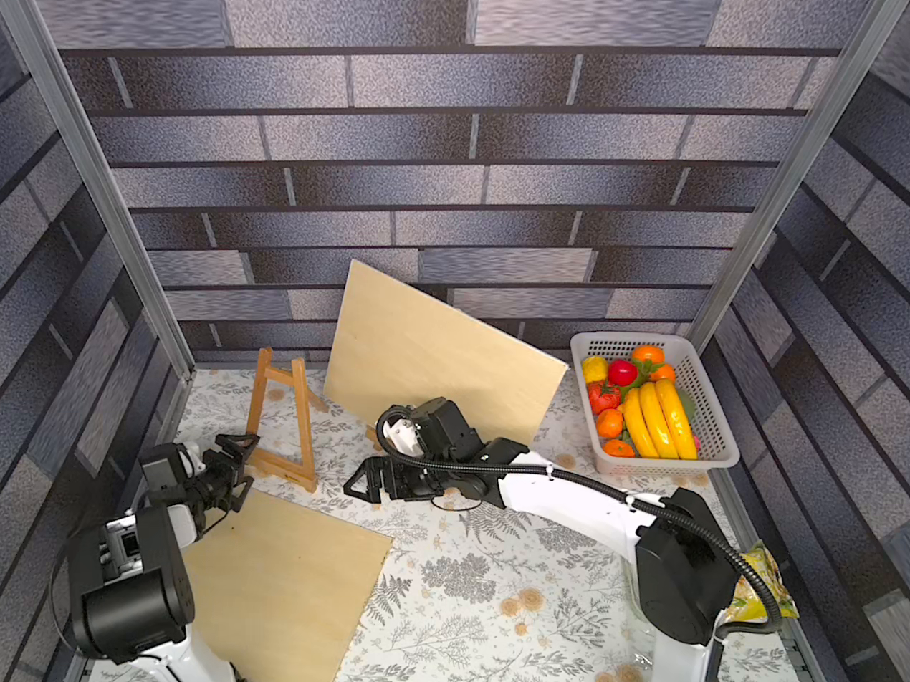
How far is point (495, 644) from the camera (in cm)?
83.9
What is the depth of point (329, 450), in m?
1.088
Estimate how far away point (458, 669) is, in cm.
81.7
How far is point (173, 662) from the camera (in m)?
0.537
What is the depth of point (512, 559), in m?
0.935
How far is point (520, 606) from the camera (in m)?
0.879
